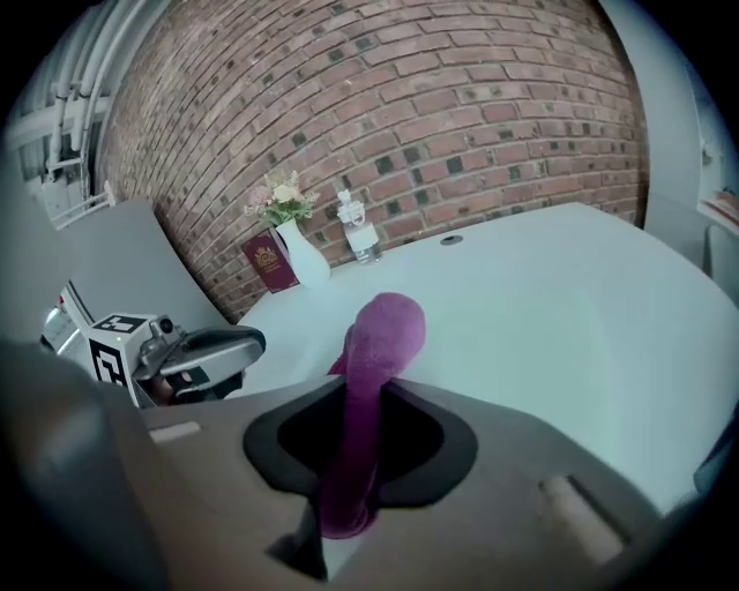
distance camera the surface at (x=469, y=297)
9.6 in

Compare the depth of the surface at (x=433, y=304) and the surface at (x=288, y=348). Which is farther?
The surface at (x=288, y=348)

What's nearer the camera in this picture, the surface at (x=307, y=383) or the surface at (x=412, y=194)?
The surface at (x=307, y=383)

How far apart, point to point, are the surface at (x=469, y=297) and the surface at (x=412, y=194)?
13.5 in

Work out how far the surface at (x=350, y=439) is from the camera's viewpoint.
3.1 in

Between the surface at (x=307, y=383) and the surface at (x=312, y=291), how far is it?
17.3 in

